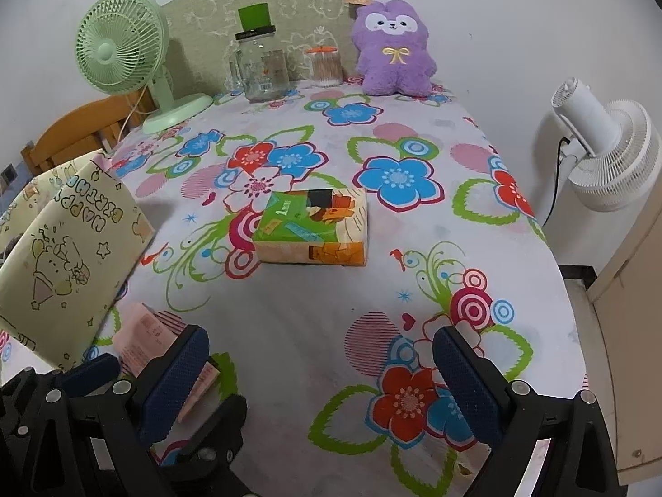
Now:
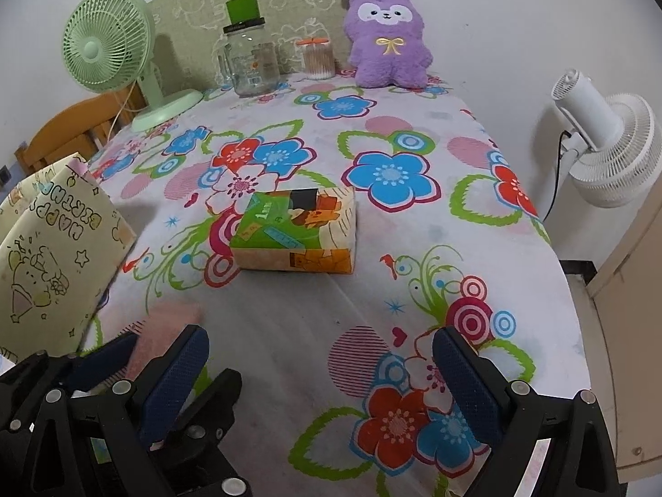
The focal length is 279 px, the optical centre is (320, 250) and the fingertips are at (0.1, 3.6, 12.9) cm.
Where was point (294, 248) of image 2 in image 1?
[313, 242]
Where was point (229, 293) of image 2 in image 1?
[250, 284]
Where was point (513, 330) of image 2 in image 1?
[511, 317]
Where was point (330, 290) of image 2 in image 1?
[345, 280]
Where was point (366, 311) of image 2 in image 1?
[378, 299]
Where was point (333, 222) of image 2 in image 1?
[348, 218]
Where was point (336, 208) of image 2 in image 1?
[351, 206]
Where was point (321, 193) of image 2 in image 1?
[336, 193]
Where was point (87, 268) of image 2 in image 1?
[108, 260]
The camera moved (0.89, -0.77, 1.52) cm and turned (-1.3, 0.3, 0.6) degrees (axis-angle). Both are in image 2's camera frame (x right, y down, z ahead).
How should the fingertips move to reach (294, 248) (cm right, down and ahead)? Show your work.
In image 1: (313, 242)
Lens distortion: small
Without the rotation = (313, 242) rotated by (1.3, -0.3, -0.6) degrees = (311, 236)
Shift in x = 311 − 294 = 17 px
Pixels from centre = 311 − 320 = -9 px
Depth = (focal length × move right − pixels from centre × move ahead) / shift = (279 × 0.89 − (-9) × 1.52) / 17 = (248.31 − (-13.68)) / 17 = 261.99 / 17 = 15.4 cm
Right of the camera = (x − centre x) × depth / focal length = (294 − 320) × 15.4 / 279 = -1.4 cm
Down from the camera = (y − centre y) × depth / focal length = (248 − 250) × 15.4 / 279 = -0.1 cm
From the fingertips = (right, down, depth) − fingertips = (-1.4, -0.1, 15.4) − (0.1, 3.6, 12.9) = (-1.5, -3.7, 2.5) cm
Between the fingers? no
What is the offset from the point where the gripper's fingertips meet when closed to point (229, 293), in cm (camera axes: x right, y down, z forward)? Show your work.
In image 1: (250, 284)
Lens distortion: too large to triangulate
Estimated depth ≈ 16.3 cm
Right of the camera ≈ -5.5 cm
Down from the camera ≈ 2.6 cm
From the fingertips = (right, down, depth) − fingertips = (-5.5, 2.6, 16.3) − (0.1, 3.6, 12.9) = (-5.6, -1.0, 3.4) cm
Between the fingers? no
